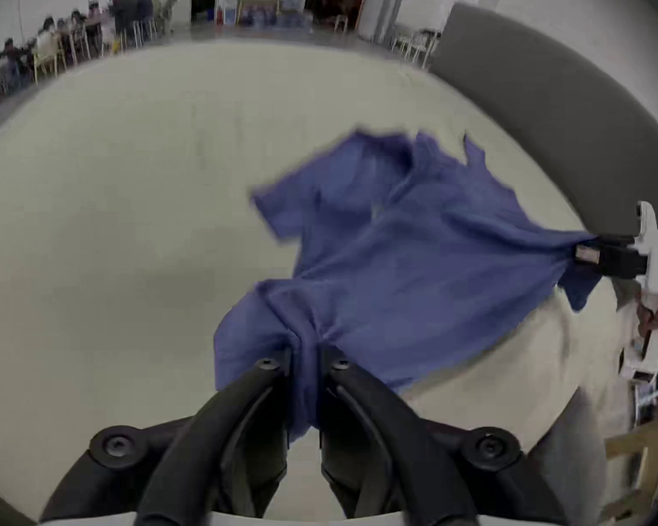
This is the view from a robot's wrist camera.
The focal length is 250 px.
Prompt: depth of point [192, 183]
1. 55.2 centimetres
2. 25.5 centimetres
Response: 2

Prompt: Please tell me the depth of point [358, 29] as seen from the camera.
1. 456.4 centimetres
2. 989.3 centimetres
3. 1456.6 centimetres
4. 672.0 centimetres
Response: 1

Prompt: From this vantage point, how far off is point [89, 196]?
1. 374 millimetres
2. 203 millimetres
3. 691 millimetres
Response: 2

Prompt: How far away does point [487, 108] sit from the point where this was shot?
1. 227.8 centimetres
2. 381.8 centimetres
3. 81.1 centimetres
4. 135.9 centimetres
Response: 3

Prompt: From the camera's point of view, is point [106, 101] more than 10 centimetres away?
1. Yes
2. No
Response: 1

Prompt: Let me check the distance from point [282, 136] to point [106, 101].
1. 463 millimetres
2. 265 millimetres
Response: 1

